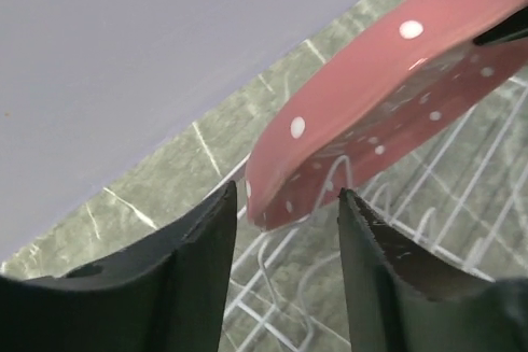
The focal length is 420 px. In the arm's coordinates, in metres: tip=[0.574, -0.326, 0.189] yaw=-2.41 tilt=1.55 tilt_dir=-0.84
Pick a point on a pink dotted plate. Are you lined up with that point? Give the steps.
Pink dotted plate: at (412, 73)
Where the gripper would land if lowered vertically: (287, 197)
Offset right in the image ≈ 0.039 m
Offset up in the image ≈ 0.015 m
Image right, in the arm's axes = (cos(yaw), sin(yaw)) = (cos(-2.41), sin(-2.41)) = (-0.744, -0.668)
Image up, in the arm's axes = (-sin(yaw), cos(yaw)) = (0.668, -0.744)
Move = offset right * image right + offset up * image up = 0.039 * (-0.744, -0.668) + 0.015 * (0.668, -0.744) = (-0.019, -0.037) m
Target = tip + move = (0.574, -0.326) + (-0.019, -0.037) = (0.555, -0.363) m
Length of the move = sqrt((-0.019)^2 + (-0.037)^2) = 0.042 m
Lined up (within 0.02 m)? 0.042 >= 0.02, so no
